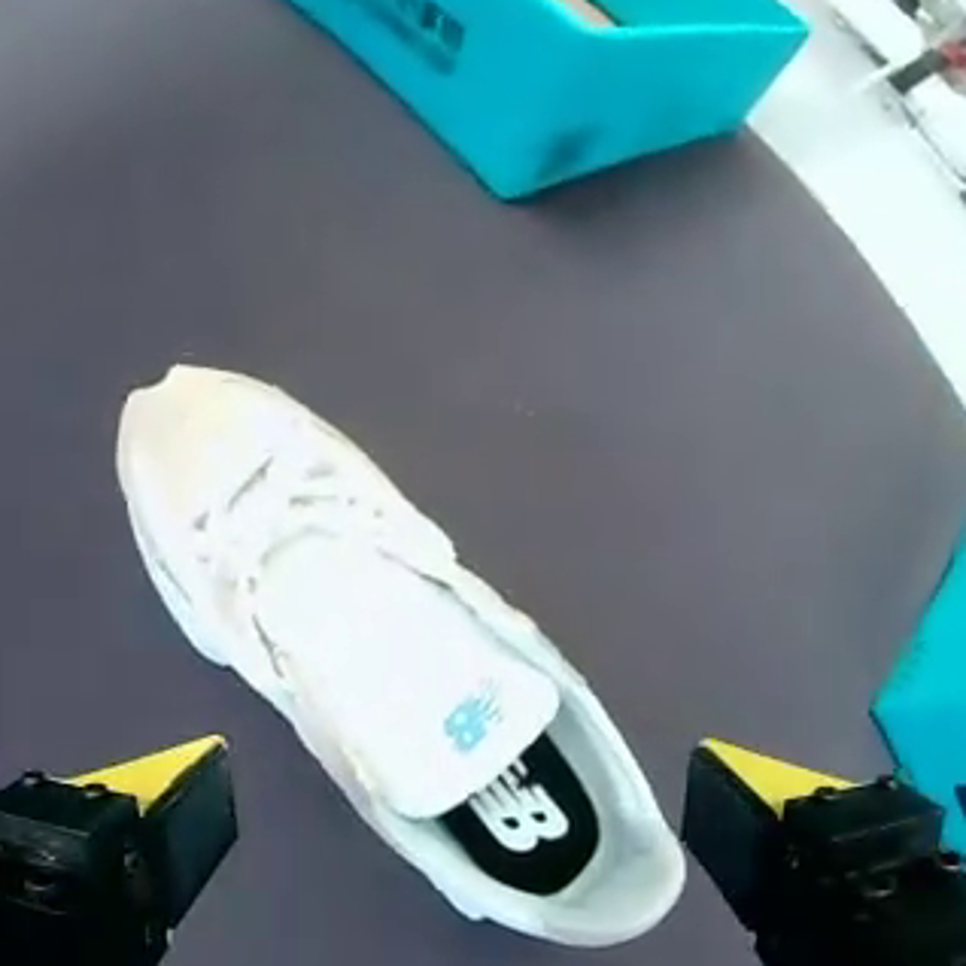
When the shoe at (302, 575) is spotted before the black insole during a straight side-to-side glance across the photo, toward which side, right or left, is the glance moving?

right

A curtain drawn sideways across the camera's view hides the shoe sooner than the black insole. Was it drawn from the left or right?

left

